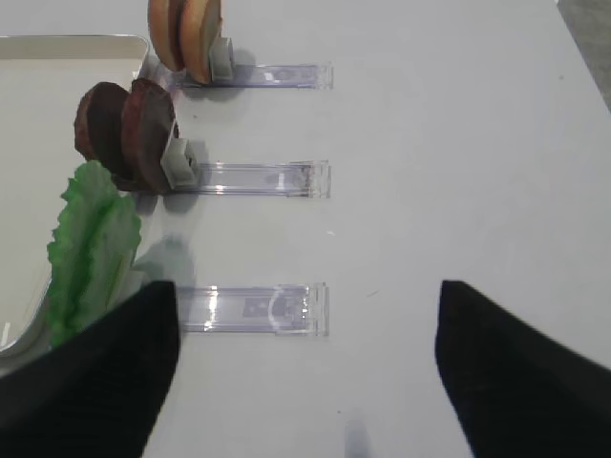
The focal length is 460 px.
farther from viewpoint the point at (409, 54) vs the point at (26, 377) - the point at (409, 54)
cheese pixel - can't see any cheese
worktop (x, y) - (458, 144)
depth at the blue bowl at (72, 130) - not found
